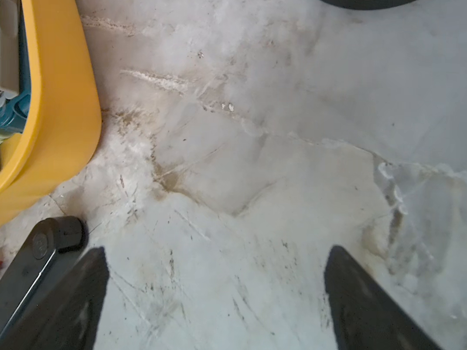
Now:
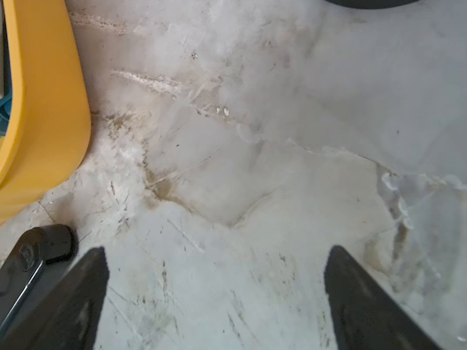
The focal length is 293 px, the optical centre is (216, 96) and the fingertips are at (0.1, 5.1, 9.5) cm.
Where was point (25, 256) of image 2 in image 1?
[39, 245]
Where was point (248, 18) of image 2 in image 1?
[252, 19]
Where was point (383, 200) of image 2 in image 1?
[379, 188]
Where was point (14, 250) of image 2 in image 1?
[26, 242]
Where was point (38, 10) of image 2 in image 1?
[53, 11]
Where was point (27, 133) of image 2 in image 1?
[44, 126]
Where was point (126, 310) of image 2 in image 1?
[135, 297]
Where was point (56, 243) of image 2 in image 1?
[68, 233]
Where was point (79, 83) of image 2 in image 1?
[90, 81]
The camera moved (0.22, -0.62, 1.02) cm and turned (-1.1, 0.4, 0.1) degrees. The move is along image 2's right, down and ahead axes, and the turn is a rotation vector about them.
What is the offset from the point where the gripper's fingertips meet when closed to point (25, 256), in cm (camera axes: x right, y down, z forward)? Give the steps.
Match in image 1: (39, 245)
Lens distortion: small
With the camera's turn undone = (39, 245) rotated by (1.1, -0.4, -0.1) degrees = (38, 239)
Shift in y = 239 − 256 = -17 px
Pixels from centre = 239 − 96 = 143 px
Depth = (focal length × move down − pixels from centre × move ahead) ÷ shift = (293 × (-0.62) − 143 × 1.02) ÷ (-17) = (-181.66 − 145.86) ÷ (-17) = -327.52 ÷ (-17) = 19.3 cm
Right of the camera ≈ -12.6 cm
Down from the camera ≈ 9.8 cm
From the fingertips = (right, down, depth) − fingertips = (-12.6, 9.8, 19.3) − (0.1, 5.1, 9.5) = (-12.7, 4.7, 9.8) cm
Between the fingers? no
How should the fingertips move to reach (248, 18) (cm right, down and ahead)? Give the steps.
Match in image 1: (252, 19)
Lens distortion: small
With the camera's turn undone = (252, 19) rotated by (1.1, -0.4, -0.1) degrees = (250, 13)
Shift in y = 13 − 18 = -5 px, too small to triangulate
Estimated depth ≈ 19.6 cm
Right of the camera ≈ 2.1 cm
Down from the camera ≈ -4.9 cm
From the fingertips = (right, down, depth) − fingertips = (2.1, -4.9, 19.6) − (0.1, 5.1, 9.5) = (2.0, -10.0, 10.1) cm
Between the fingers? no
